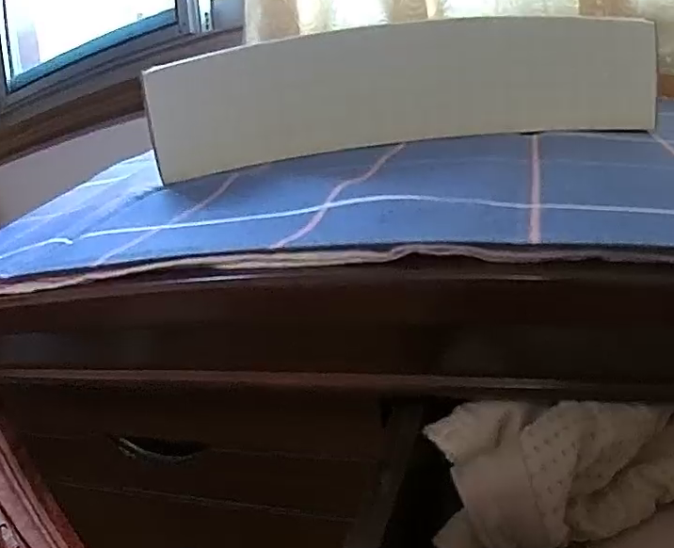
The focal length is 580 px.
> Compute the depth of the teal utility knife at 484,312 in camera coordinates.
no teal utility knife in this image
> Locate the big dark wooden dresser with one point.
218,505
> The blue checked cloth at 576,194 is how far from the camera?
234 millimeters
